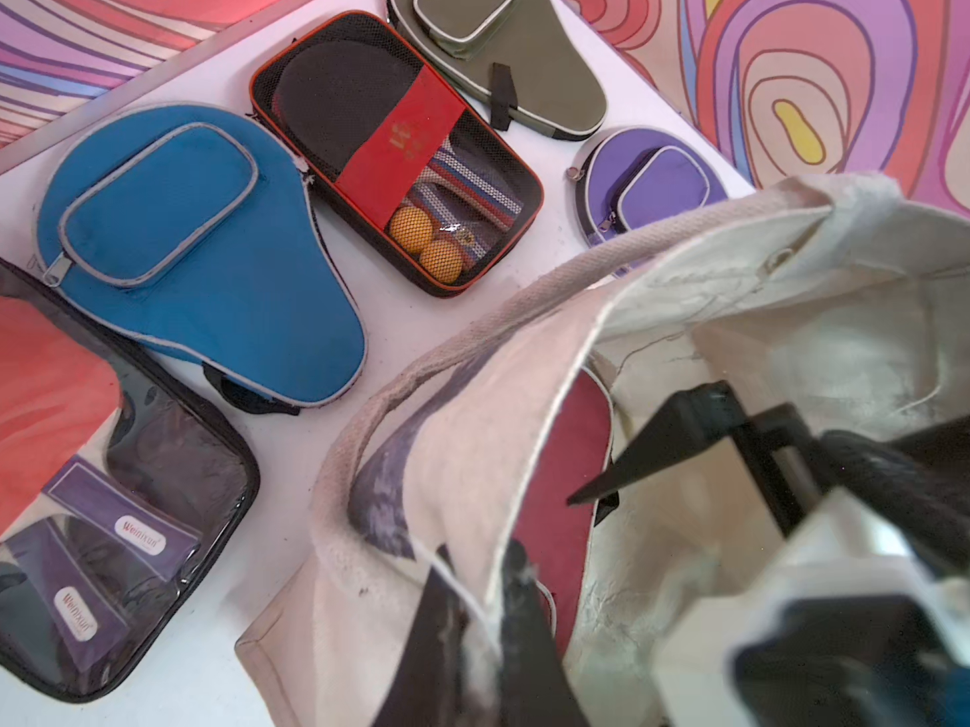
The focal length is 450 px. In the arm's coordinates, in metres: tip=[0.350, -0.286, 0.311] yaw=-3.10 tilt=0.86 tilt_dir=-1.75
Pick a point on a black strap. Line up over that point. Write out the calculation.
Black strap: pixel (238, 396)
Going straight down, the gripper lands at: (469, 574)
Offset right in the picture ≈ -0.117 m
Offset up in the picture ≈ 0.088 m
Picture right, in the arm's axes = (cos(yaw), sin(yaw)) = (cos(-3.10), sin(-3.10)) = (-0.999, -0.042)
Picture up, in the arm's axes = (-sin(yaw), cos(yaw)) = (0.042, -0.999)
Move = offset right × picture right + offset up × picture up = -0.117 × (-0.999, -0.042) + 0.088 × (0.042, -0.999) = (0.121, -0.083) m
New position = tip + move = (0.350, -0.286) + (0.121, -0.083) = (0.471, -0.369) m
Length of the move = √(0.121² + (-0.083)²) = 0.147 m
Lined up to begin with (within 0.02 m)? 0.147 ≥ 0.02, so no
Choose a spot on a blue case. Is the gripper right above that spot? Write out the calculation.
Blue case: pixel (180, 249)
Going straight down, the gripper lands at: (469, 574)
Offset right in the picture ≈ -0.169 m
Offset up in the picture ≈ 0.188 m
Picture right, in the arm's axes = (cos(yaw), sin(yaw)) = (cos(-3.10), sin(-3.10)) = (-0.999, -0.042)
Picture up, in the arm's axes = (-sin(yaw), cos(yaw)) = (0.042, -0.999)
Move = offset right × picture right + offset up × picture up = -0.169 × (-0.999, -0.042) + 0.188 × (0.042, -0.999) = (0.177, -0.181) m
New position = tip + move = (0.350, -0.286) + (0.177, -0.181) = (0.527, -0.467) m
Length of the move = √(0.177² + (-0.181)²) = 0.253 m
Lined up (within 0.02 m)? 0.253 ≥ 0.02, so no
